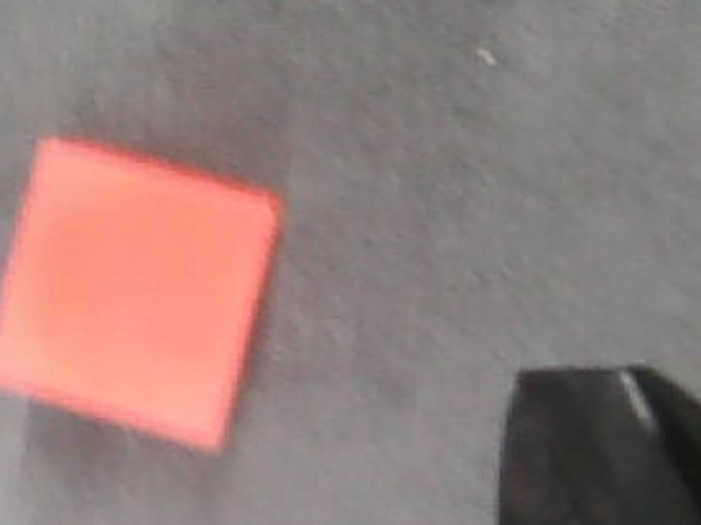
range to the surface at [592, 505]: 10.2 cm.
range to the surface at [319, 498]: 21.6 cm.
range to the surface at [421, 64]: 21.0 cm.
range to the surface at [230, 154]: 21.0 cm.
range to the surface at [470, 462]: 21.6 cm.
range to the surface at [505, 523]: 12.4 cm.
